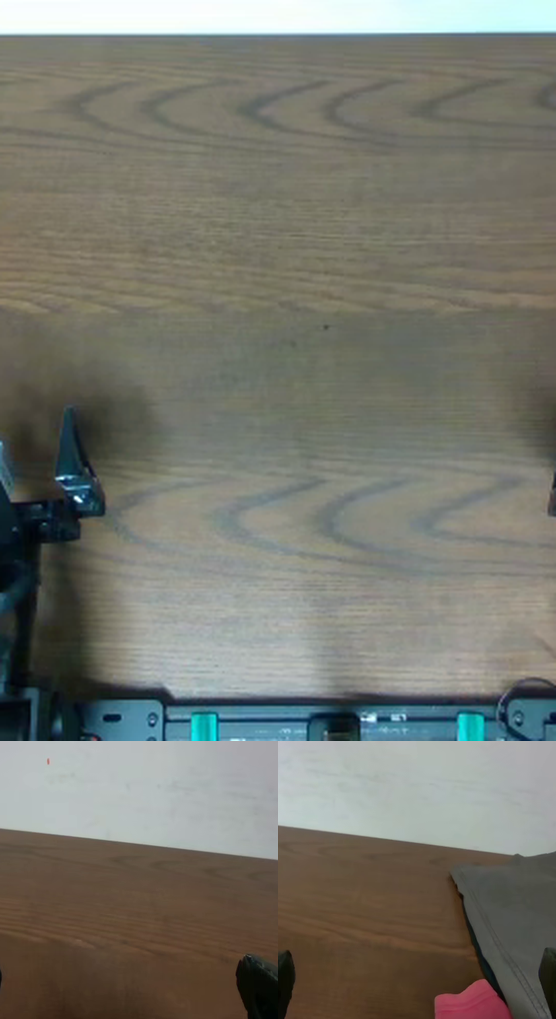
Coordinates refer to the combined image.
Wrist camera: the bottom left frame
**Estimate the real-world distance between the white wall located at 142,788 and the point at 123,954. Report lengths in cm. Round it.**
about 37cm

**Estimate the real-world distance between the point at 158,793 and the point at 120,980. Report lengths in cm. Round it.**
about 41cm

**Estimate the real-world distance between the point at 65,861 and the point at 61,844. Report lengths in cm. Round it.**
about 8cm

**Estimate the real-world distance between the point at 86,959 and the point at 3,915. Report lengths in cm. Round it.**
about 14cm

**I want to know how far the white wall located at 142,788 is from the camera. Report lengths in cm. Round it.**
about 54cm

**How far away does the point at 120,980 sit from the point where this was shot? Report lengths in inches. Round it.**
about 11in

